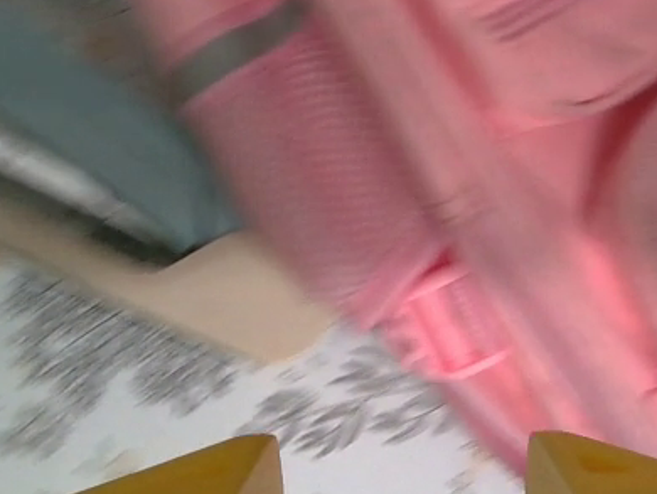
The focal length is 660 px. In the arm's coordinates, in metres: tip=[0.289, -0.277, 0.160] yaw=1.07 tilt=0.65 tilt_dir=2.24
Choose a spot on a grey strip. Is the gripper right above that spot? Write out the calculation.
Grey strip: pixel (255, 39)
Where the gripper would land: (286, 377)
Offset right in the image ≈ -0.018 m
Offset up in the image ≈ 0.093 m
Image right, in the arm's axes = (cos(yaw), sin(yaw)) = (cos(1.07), sin(1.07)) = (0.480, 0.877)
Image up, in the arm's axes = (-sin(yaw), cos(yaw)) = (-0.877, 0.480)
Move = offset right * image right + offset up * image up = -0.018 * (0.480, 0.877) + 0.093 * (-0.877, 0.480) = (-0.090, 0.029) m
Goal = tip + move = (0.289, -0.277) + (-0.090, 0.029) = (0.199, -0.248) m
Distance to move = sqrt((-0.090)^2 + 0.029^2) = 0.095 m
Lined up (within 0.02 m)? 0.095 >= 0.02, so no
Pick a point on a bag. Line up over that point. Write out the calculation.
Bag: pixel (561, 93)
Where the gripper would land: (286, 377)
Offset right in the image ≈ 0.063 m
Offset up in the image ≈ 0.080 m
Image right, in the arm's axes = (cos(yaw), sin(yaw)) = (cos(1.07), sin(1.07)) = (0.480, 0.877)
Image up, in the arm's axes = (-sin(yaw), cos(yaw)) = (-0.877, 0.480)
Move = offset right * image right + offset up * image up = 0.063 * (0.480, 0.877) + 0.080 * (-0.877, 0.480) = (-0.040, 0.094) m
Goal = tip + move = (0.289, -0.277) + (-0.040, 0.094) = (0.249, -0.183) m
Distance to move = sqrt((-0.040)^2 + 0.094^2) = 0.102 m
Lined up before the move (within 0.02 m)? 0.102 >= 0.02, so no
